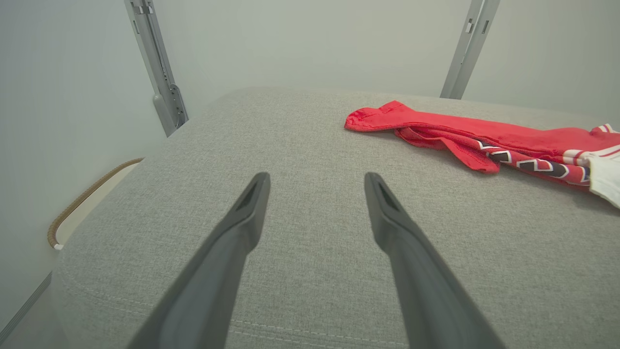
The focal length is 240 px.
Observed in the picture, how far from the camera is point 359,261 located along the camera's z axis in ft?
0.68

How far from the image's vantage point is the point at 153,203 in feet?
0.83

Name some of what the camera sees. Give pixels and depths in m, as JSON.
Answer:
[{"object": "garment", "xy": [485, 141], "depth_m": 0.291}]

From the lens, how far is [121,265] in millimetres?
208

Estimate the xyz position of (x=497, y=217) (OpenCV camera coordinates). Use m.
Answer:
(0.193, 0.052, 0.238)

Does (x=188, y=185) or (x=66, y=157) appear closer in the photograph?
(x=188, y=185)

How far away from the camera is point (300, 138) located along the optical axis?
0.34 m

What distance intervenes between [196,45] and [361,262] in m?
0.88

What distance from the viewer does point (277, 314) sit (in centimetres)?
18.8

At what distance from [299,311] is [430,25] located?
805 millimetres

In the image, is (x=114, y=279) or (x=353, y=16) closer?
(x=114, y=279)

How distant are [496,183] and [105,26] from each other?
858 mm

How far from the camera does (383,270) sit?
204 mm

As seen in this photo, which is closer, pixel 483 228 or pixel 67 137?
pixel 483 228

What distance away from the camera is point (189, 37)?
779 millimetres

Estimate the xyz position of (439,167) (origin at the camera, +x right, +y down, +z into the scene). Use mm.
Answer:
(160, 1, 290)

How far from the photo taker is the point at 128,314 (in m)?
0.19

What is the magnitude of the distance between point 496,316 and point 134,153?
850 millimetres
